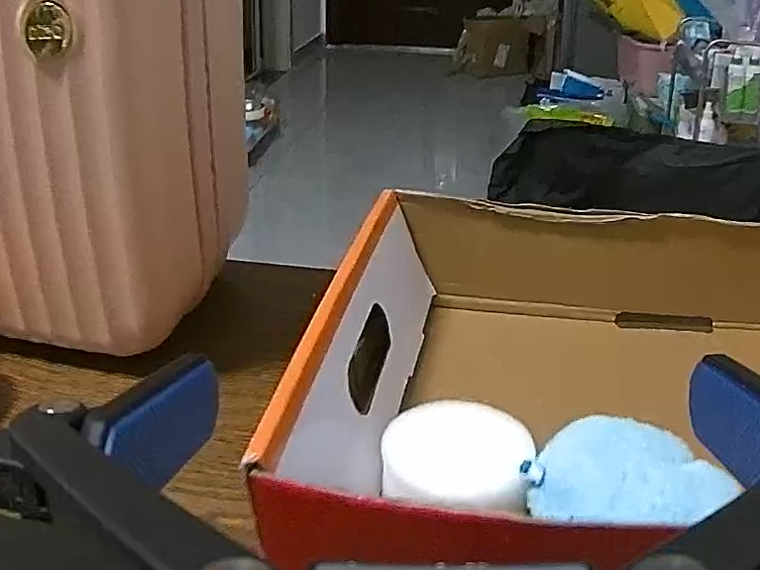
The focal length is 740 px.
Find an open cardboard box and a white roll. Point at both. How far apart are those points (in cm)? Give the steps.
Open cardboard box: at (659, 281), depth ≈ 40.5 cm
White roll: at (456, 454), depth ≈ 26.2 cm
Offset across the image ≈ 12.3 cm
Depth offset = 40.5 − 26.2 = 14.3 cm
Distance = √(offset across the image² + depth offset²) = √(12.3² + 14.3²) = 18.9 cm
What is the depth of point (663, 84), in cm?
226.0
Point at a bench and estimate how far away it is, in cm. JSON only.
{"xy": [263, 340], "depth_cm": 38.4}
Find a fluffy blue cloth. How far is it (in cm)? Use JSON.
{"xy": [629, 474], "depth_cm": 23.9}
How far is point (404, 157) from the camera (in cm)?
283.5
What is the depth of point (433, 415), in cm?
28.2
